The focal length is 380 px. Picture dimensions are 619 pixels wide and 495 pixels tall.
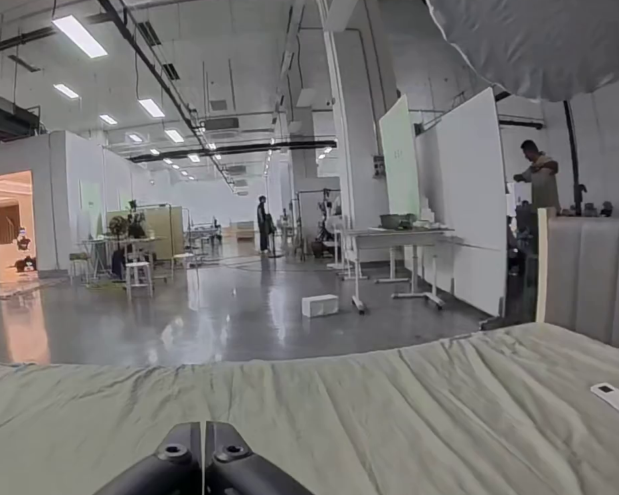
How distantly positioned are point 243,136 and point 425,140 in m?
4.679

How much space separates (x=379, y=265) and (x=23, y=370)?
5.264m

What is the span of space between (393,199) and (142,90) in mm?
5567

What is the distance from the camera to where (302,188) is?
7.448m

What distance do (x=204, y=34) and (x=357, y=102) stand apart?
325.3 centimetres

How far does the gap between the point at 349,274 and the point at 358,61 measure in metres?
3.561

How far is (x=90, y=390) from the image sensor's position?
0.774m

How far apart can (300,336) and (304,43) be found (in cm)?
591.3

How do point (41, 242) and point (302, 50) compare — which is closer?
point (41, 242)

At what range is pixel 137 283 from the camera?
488.4cm

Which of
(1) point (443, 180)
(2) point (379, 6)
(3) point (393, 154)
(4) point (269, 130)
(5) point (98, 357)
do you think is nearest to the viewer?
(5) point (98, 357)

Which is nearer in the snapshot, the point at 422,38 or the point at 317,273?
the point at 317,273

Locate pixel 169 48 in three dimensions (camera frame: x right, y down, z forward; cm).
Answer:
(-256.7, -405.2, 661.5)

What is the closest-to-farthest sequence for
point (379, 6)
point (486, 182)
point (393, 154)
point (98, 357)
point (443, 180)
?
point (98, 357) → point (486, 182) → point (443, 180) → point (393, 154) → point (379, 6)

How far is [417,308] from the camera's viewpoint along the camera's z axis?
11.695 feet

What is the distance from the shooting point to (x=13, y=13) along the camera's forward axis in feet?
13.267

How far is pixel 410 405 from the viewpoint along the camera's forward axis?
29.24 inches

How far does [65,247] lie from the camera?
6019 millimetres

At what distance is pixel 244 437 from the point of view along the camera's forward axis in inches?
24.70

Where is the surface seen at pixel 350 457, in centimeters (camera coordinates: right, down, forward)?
(8.4, 33.7, 56.7)

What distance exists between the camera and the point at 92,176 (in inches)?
269.59

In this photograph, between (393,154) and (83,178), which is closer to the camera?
(393,154)

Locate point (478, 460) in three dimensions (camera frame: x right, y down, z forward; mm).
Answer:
(293, 328, 529)
